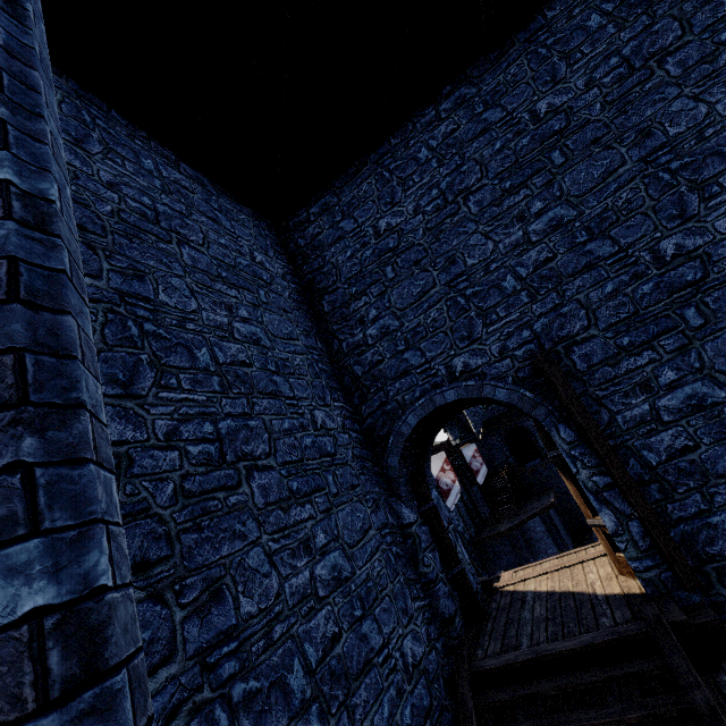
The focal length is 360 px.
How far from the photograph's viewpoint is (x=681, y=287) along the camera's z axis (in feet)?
17.5

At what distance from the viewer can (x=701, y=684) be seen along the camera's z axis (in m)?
3.64

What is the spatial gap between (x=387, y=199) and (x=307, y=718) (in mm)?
8192

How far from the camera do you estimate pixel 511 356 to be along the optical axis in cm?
623

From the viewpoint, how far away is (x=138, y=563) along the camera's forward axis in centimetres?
276

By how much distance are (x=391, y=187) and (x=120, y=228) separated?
5.37m

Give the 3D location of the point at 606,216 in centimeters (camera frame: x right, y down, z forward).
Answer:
(396, -239, 591)

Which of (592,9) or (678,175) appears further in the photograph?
(592,9)

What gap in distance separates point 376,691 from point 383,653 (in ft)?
1.45

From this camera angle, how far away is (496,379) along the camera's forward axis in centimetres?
628

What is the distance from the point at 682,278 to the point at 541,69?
15.3 ft

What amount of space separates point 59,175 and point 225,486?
300 centimetres

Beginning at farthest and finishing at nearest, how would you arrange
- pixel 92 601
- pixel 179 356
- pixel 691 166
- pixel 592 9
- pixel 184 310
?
pixel 592 9, pixel 691 166, pixel 184 310, pixel 179 356, pixel 92 601

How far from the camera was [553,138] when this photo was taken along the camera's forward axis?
6469mm

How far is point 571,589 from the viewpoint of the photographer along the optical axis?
6.09 meters

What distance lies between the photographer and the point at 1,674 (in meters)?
0.81

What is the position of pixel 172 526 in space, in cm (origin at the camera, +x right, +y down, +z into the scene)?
(-163, 141, 312)

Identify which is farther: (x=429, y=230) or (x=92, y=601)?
(x=429, y=230)

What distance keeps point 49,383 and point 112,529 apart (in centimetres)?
50

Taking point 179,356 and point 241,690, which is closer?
point 241,690

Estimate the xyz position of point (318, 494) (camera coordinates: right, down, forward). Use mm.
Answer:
(-620, 1813, 5023)

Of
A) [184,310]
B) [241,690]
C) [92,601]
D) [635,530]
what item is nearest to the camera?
[92,601]

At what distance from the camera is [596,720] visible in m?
3.89
